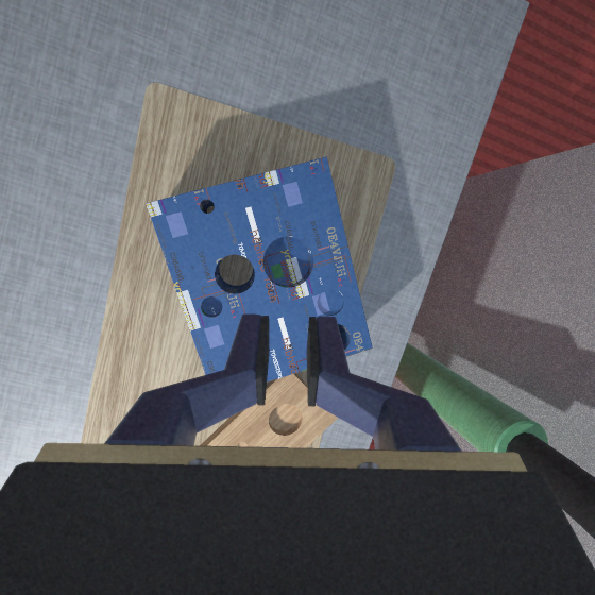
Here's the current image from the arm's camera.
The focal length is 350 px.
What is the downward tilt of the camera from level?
Approximately 77°.
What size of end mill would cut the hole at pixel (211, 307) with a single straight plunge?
Approximately 0.02 m.
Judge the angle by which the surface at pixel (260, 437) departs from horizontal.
Approximately 0°.
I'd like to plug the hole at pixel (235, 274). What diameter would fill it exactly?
Approximately 0.04 m.
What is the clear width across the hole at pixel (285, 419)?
Approximately 0.04 m.
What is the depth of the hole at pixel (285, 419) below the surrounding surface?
Approximately 0.01 m.
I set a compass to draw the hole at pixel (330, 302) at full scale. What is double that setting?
Approximately 0.03 m.
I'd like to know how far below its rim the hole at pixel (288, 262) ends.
Approximately 0.02 m.
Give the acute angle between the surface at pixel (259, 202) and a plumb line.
Approximately 90°.
